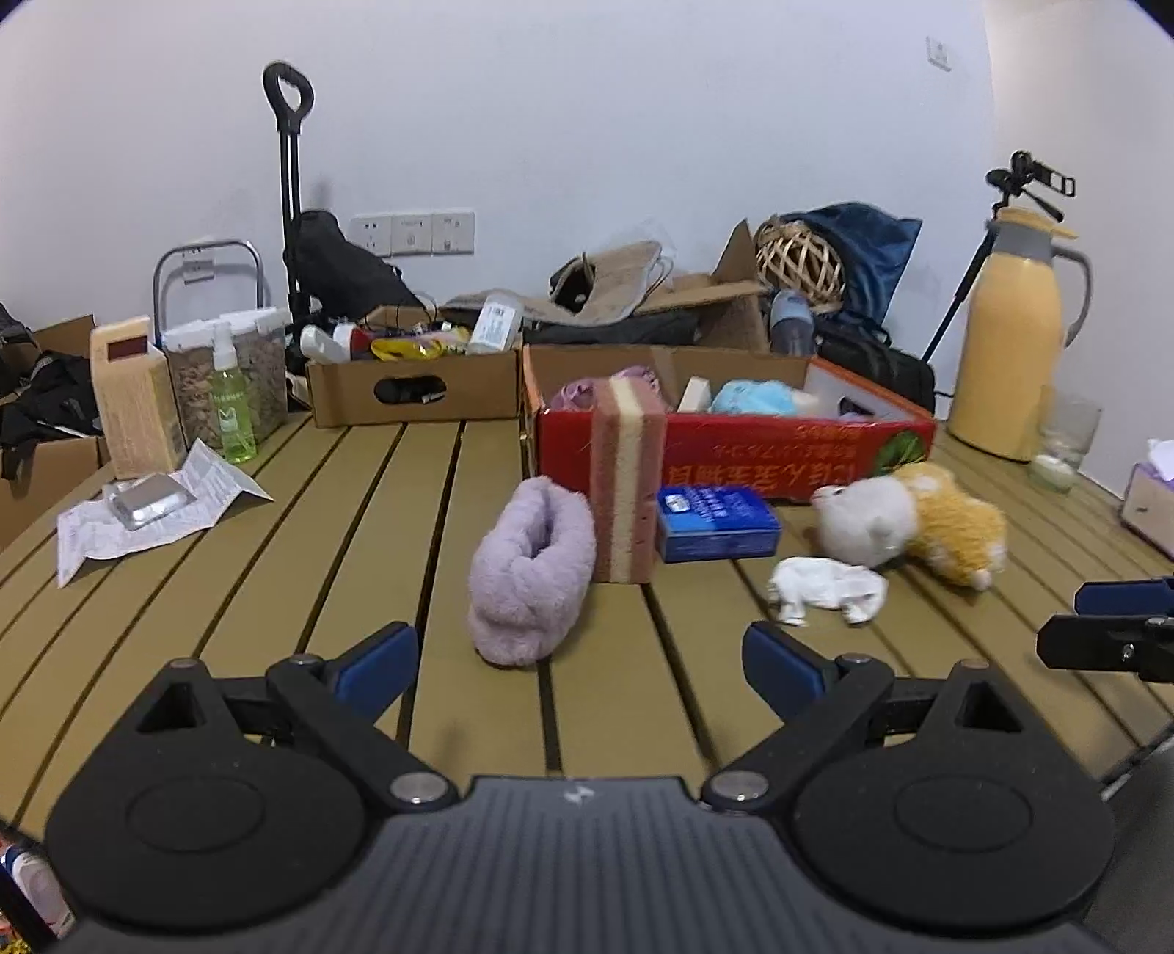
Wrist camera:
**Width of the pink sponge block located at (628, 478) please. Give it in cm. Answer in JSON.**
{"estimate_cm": 3.5}

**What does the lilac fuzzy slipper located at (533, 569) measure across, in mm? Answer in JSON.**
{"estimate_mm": 50}

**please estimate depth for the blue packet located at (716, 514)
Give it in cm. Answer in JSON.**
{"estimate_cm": 31.4}

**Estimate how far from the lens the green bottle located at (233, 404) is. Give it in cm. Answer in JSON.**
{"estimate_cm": 41.0}

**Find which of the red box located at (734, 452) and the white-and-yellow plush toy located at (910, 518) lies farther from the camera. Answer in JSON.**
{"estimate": "red box"}

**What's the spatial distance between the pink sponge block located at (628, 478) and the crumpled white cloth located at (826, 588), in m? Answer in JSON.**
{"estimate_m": 0.123}

